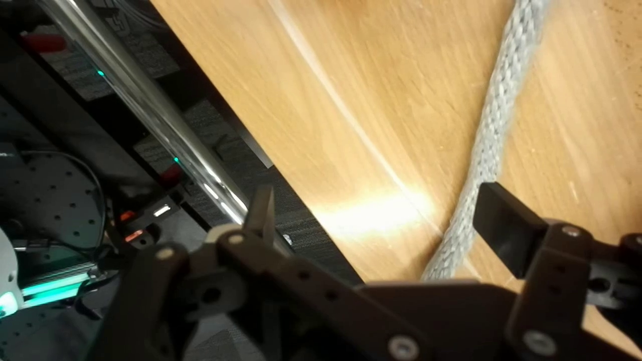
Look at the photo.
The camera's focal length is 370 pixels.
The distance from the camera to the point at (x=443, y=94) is 0.216 metres.
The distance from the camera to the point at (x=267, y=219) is 0.128 metres.
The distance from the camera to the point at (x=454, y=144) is 0.229 metres.
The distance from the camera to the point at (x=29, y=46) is 0.348 metres.
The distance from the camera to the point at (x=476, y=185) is 0.239 metres.
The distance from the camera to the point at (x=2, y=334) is 0.459 metres.
